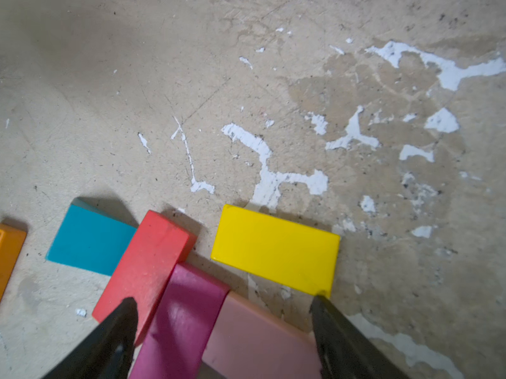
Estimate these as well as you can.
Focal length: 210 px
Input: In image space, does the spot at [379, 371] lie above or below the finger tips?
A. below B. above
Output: A
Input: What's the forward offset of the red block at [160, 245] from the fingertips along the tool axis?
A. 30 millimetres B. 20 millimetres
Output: A
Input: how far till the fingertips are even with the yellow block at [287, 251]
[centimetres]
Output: 1.8 centimetres.
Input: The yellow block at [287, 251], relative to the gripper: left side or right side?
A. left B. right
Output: B
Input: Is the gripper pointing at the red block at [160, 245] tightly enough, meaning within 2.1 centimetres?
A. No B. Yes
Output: A
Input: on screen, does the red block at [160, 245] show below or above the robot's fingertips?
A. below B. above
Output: B
